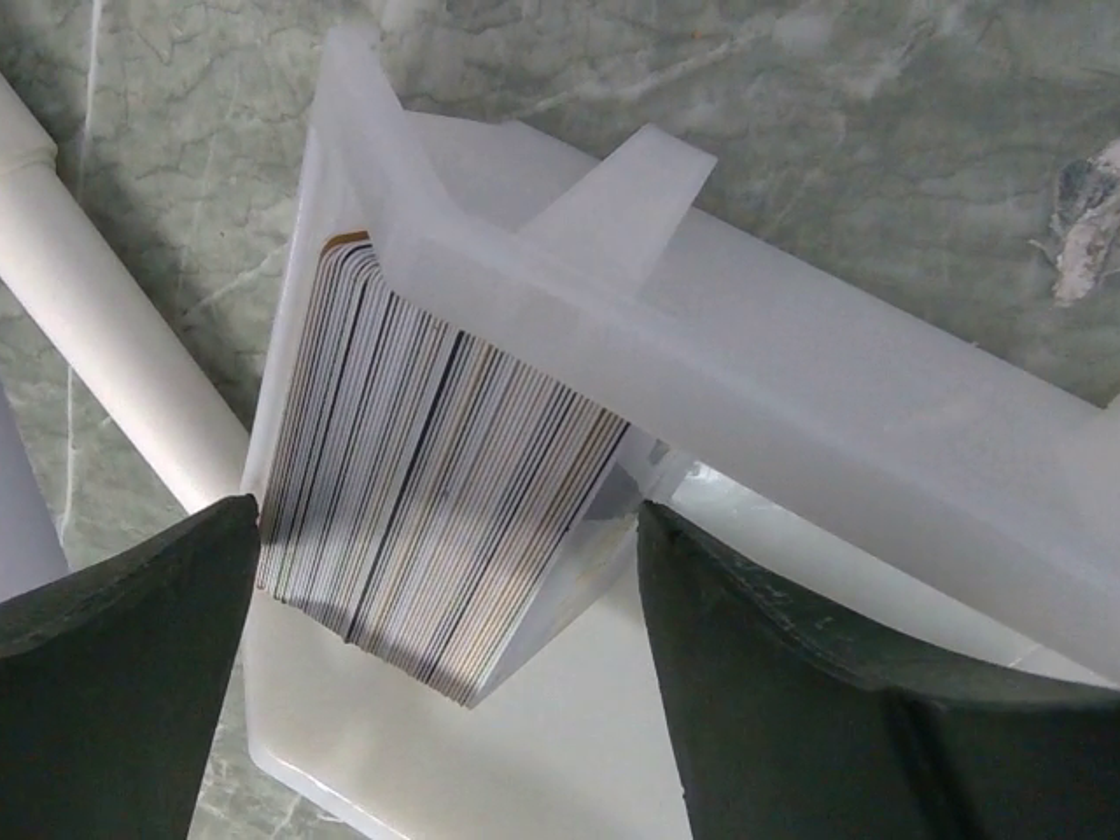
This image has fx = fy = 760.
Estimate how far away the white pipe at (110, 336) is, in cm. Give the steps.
True size ≈ 2.4 cm
Opposite edges: (73, 365), (151, 305)
Apparent size = √((151 − 73)² + (365 − 305)²) = 98 px
Distance from the camera = focal length × true size ÷ apparent size = 760 × 2.4 ÷ 98 = 18.6 cm
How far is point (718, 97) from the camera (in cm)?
13.1
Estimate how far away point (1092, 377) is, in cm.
13.1
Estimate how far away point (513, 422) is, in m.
0.114
